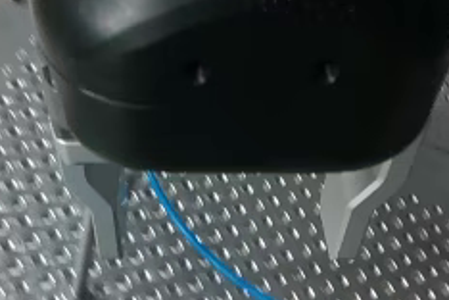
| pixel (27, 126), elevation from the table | 0.0 centimeters |
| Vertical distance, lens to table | 31.0 centimeters |
